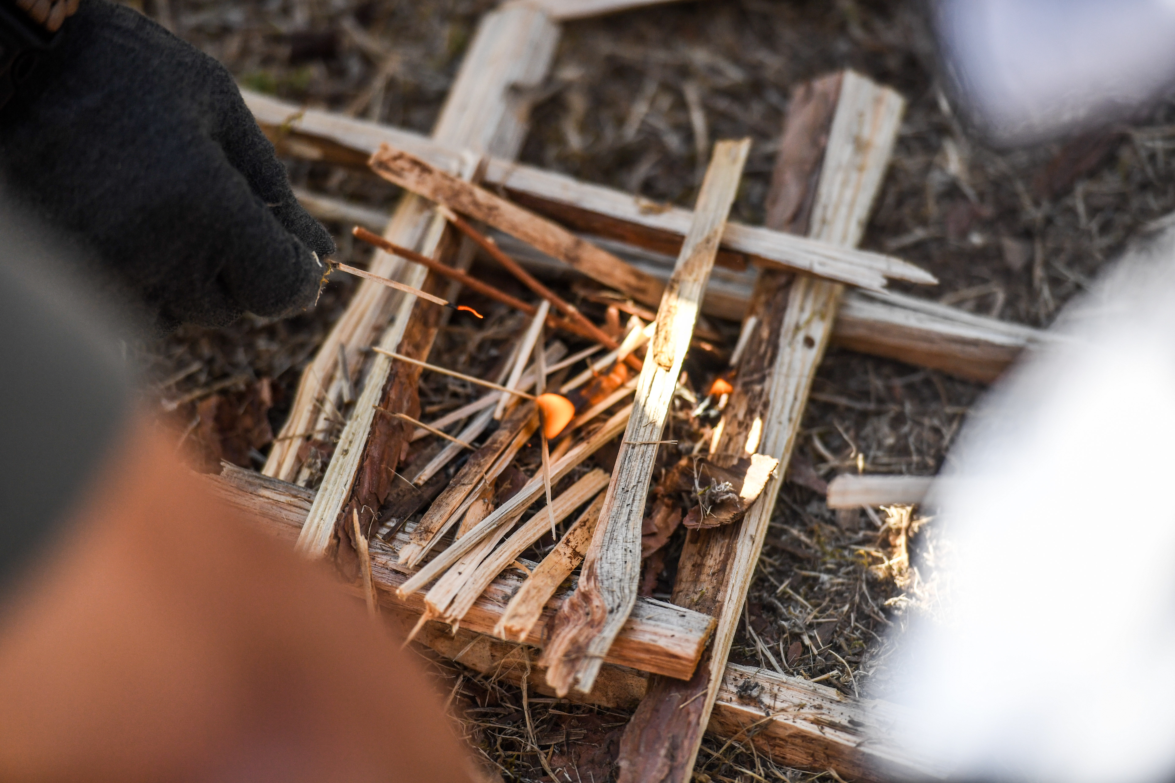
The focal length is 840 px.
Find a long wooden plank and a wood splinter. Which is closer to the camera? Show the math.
Long wooden plank: at (856, 316), depth: about 41.2 cm
Wood splinter: at (636, 464), depth: about 34.7 cm
Compare the depths: 34.7 < 41.2
Closer to the camera: wood splinter
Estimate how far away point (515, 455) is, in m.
0.379
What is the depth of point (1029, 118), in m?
0.476
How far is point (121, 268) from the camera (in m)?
0.265
